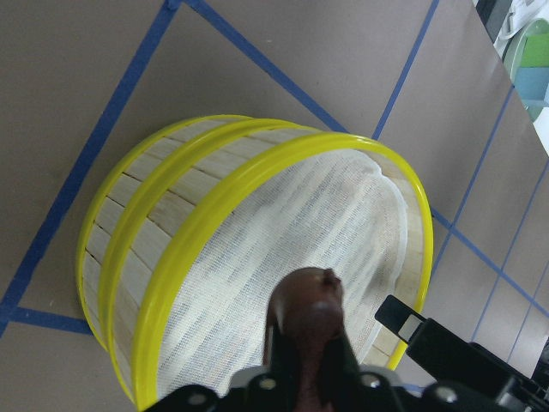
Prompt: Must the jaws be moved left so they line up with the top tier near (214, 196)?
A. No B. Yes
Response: B. Yes

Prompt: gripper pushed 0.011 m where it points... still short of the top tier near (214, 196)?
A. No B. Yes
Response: B. Yes

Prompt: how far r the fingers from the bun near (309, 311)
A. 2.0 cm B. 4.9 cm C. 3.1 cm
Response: C. 3.1 cm

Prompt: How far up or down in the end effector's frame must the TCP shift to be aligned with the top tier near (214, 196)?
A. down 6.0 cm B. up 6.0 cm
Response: B. up 6.0 cm

